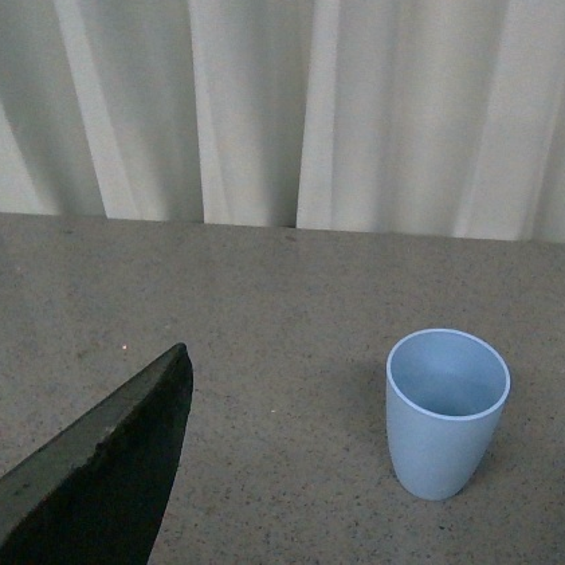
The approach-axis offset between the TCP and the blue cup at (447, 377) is 8.6 inches.
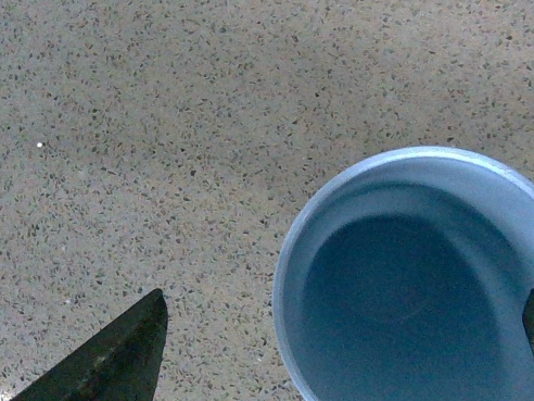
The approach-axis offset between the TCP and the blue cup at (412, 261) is 3.7 inches.
